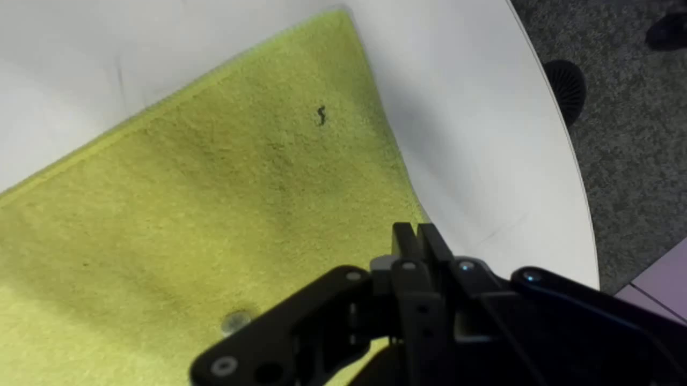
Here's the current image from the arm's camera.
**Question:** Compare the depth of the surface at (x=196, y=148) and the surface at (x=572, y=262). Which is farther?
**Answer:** The surface at (x=572, y=262).

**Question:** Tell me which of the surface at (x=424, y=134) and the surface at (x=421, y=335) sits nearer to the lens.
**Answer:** The surface at (x=421, y=335).

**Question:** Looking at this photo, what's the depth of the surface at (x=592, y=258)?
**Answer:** Around 30.6cm.

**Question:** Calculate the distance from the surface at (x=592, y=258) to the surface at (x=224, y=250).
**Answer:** Around 27.3cm.

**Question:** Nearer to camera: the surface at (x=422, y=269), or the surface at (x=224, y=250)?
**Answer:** The surface at (x=422, y=269).

